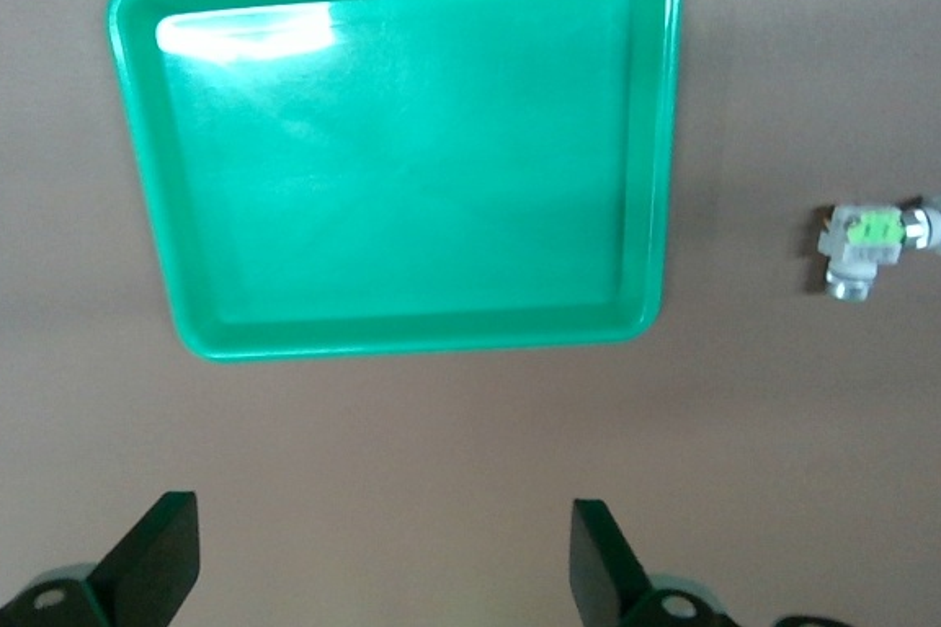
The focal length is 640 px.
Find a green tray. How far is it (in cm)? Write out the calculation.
Position in the image: (404, 151)
Edge pixels: (141, 172), (670, 134)
Size in the image = √((670 − 141)² + (172 − 134)²) = 530 px
Physical size ≈ 33.5 cm
Depth = focal length × physical size / size in the image = 640 × 33.5 / 530 = 40.5 cm
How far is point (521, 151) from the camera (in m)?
0.42
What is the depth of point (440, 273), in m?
0.45
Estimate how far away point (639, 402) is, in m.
0.49
